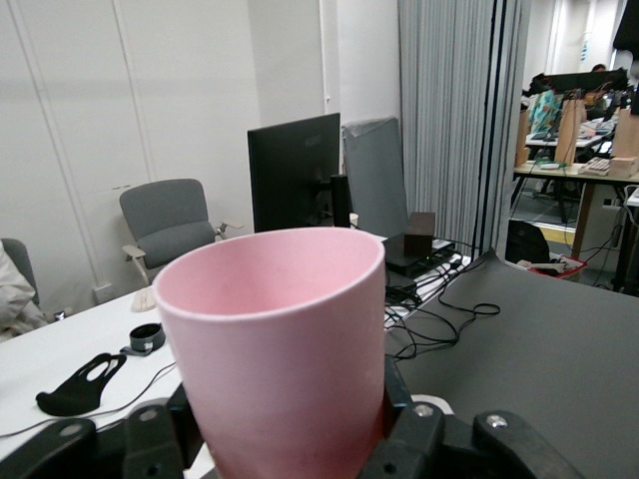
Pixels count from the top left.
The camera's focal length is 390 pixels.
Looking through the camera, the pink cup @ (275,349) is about 9 centimetres away.
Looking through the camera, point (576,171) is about 228 centimetres away.
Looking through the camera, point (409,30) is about 229 centimetres away.
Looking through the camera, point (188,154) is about 232 centimetres away.
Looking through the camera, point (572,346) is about 78 centimetres away.
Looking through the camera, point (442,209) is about 251 centimetres away.
